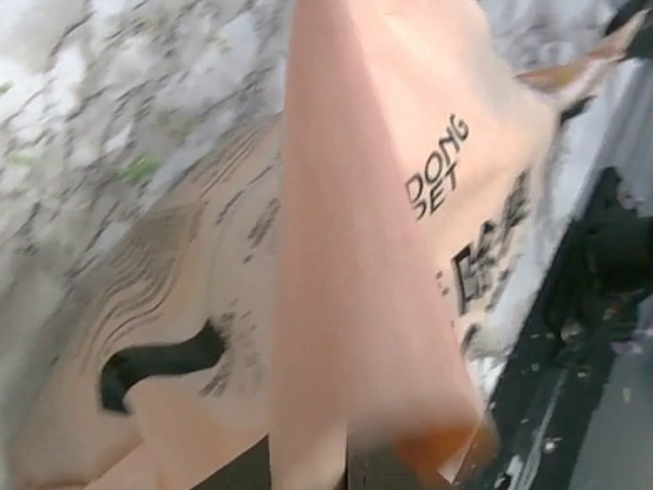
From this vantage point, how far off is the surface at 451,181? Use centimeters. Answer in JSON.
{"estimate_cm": 14.9}
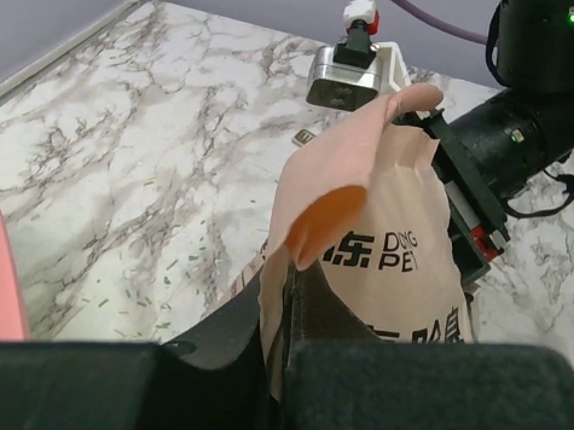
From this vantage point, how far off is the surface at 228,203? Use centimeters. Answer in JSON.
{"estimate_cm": 45.3}
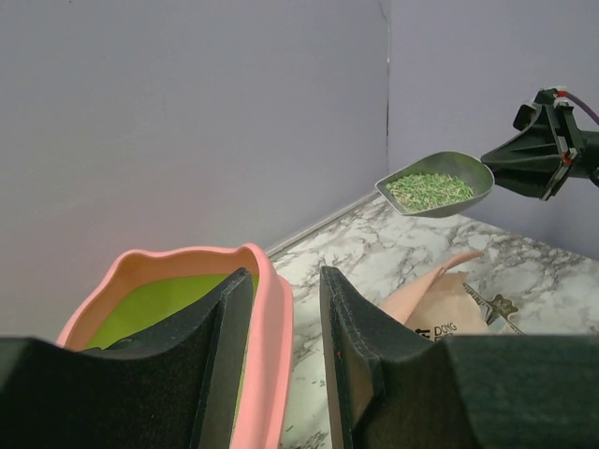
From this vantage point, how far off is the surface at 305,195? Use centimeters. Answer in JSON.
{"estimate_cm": 80.2}
